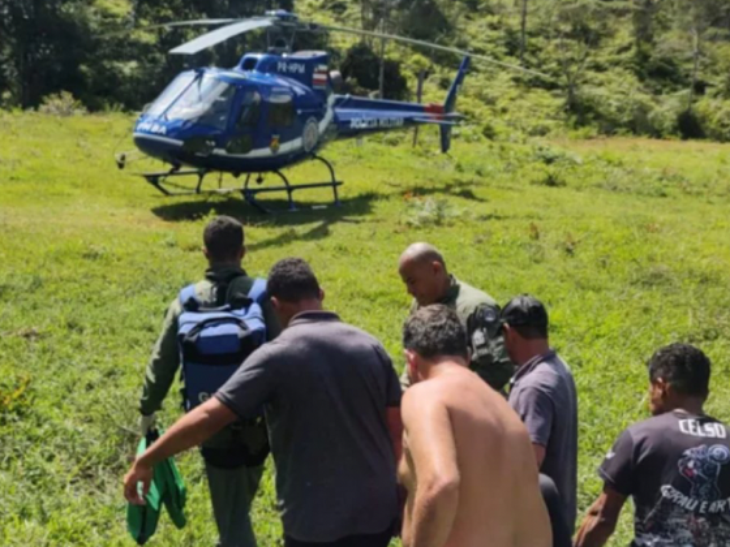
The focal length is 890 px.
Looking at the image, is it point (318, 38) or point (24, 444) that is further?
point (318, 38)

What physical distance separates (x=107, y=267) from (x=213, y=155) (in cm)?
393

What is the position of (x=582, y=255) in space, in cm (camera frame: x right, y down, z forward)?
(297, -24, 1218)

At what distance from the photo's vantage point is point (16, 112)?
23127mm

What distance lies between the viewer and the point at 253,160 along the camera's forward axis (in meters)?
14.1

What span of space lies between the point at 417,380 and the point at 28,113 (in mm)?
22686

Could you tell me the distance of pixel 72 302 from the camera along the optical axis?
863cm

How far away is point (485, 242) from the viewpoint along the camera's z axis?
12.6m

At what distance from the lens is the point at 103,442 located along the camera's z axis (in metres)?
5.63

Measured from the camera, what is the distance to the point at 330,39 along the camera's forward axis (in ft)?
132

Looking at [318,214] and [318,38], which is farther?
[318,38]

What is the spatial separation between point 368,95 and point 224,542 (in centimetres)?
3197

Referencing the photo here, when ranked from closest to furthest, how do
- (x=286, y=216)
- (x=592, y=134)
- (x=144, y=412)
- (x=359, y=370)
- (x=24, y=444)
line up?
(x=359, y=370) → (x=144, y=412) → (x=24, y=444) → (x=286, y=216) → (x=592, y=134)

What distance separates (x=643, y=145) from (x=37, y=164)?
21.8 meters

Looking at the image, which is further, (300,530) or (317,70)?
(317,70)

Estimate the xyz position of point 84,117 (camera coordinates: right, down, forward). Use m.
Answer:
(-7.38, -4.09, 23.36)

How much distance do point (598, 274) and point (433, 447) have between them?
951 centimetres

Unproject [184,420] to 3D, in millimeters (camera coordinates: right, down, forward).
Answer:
(-611, 497, 3011)

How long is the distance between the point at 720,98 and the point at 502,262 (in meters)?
30.3

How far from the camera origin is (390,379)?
312cm

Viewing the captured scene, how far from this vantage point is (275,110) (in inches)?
561

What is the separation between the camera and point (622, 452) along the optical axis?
3021 mm

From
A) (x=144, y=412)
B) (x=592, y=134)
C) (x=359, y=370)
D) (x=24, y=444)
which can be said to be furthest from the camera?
(x=592, y=134)
